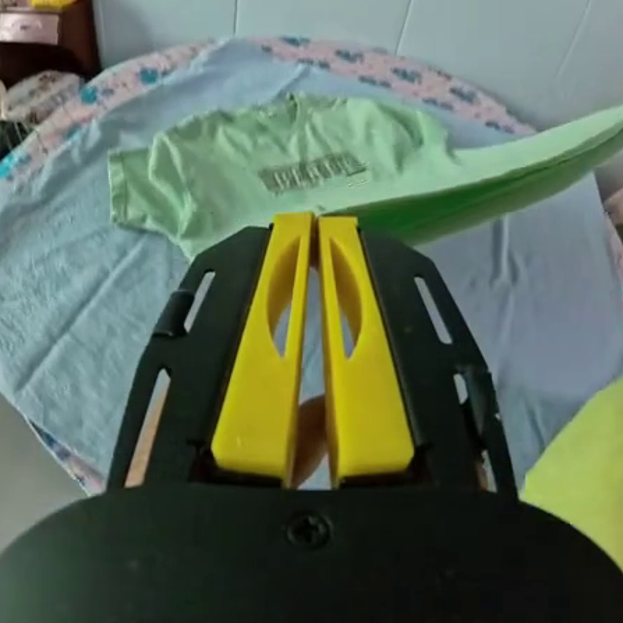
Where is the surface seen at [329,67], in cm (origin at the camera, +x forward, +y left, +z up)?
(145.4, -7.9, 102.6)

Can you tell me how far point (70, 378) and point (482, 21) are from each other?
2050 millimetres

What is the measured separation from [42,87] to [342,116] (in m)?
1.738

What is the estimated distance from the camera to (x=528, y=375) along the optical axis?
2.786ft

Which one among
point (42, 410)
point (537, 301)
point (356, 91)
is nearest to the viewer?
point (42, 410)

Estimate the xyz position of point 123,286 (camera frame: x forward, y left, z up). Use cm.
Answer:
(82.8, 42.1, 4.3)

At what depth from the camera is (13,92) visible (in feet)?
5.216

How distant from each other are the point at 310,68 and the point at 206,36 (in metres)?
0.750

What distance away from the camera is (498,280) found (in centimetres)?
96.0

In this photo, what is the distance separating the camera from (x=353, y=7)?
56.99 inches

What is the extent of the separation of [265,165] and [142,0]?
1465 millimetres

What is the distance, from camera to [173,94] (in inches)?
46.46

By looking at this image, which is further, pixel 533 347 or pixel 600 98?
pixel 600 98

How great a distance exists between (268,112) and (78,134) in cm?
63.7

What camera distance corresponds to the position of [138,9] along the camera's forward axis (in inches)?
61.93

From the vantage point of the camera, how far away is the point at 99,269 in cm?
83.4

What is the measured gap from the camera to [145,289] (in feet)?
2.737

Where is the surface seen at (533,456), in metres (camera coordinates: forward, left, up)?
(0.756, -0.465, -0.330)

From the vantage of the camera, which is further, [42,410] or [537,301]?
[537,301]

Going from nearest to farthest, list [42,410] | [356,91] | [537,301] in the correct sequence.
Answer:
[42,410], [537,301], [356,91]

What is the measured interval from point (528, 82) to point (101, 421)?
220.1 cm

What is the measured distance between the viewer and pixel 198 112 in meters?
1.175

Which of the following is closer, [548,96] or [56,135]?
[56,135]
